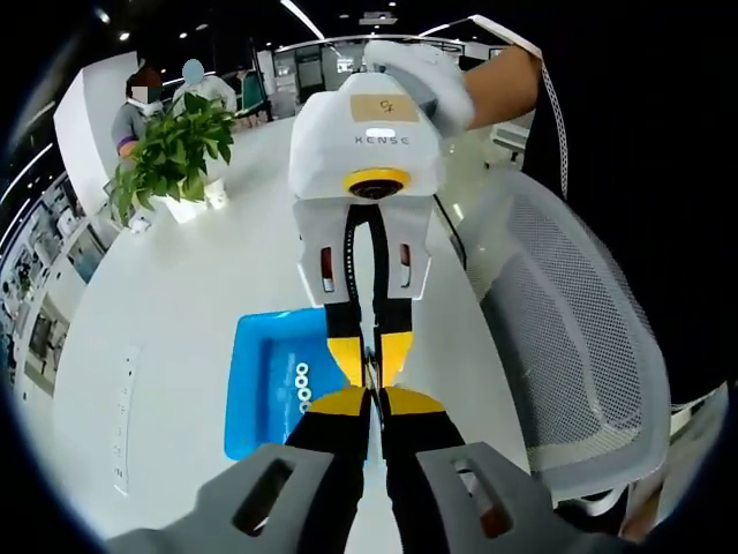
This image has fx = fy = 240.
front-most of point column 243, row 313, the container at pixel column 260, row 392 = container at pixel column 260, row 392
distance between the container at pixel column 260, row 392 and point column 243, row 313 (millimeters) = 129
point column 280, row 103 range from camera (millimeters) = 3527
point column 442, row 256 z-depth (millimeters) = 376
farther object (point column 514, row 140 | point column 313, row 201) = point column 514, row 140
